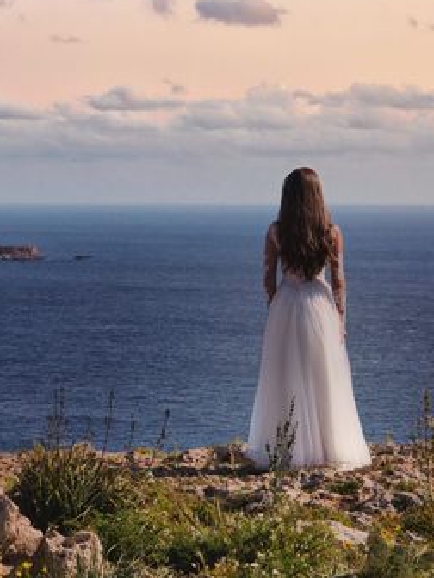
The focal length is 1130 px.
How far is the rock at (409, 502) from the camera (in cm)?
1201.2
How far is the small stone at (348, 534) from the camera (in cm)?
982.8
